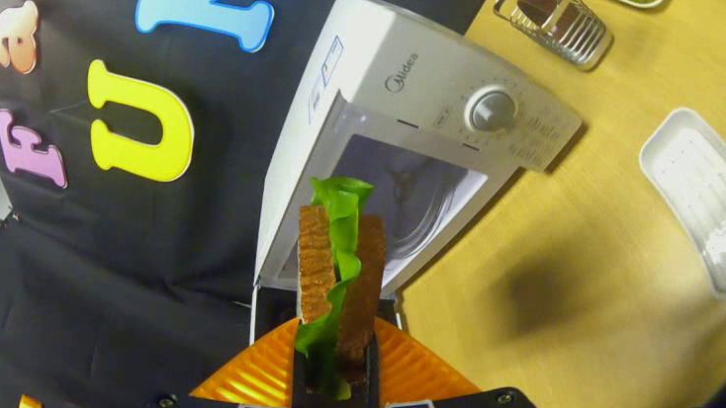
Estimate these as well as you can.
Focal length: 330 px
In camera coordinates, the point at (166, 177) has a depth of 0.655 m.
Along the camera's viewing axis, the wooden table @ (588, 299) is 0.236 m out.
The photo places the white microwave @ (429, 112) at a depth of 0.225 m.
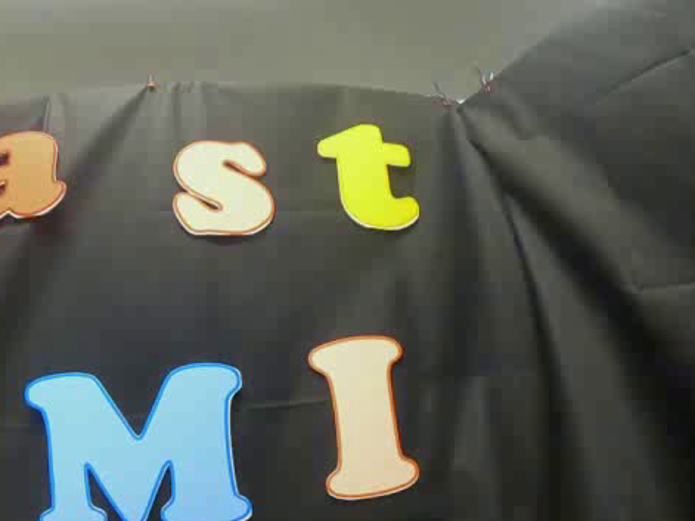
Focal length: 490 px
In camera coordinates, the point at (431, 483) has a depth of 0.730 m.
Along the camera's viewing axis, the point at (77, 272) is 0.687 m out.
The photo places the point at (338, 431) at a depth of 0.719 m.
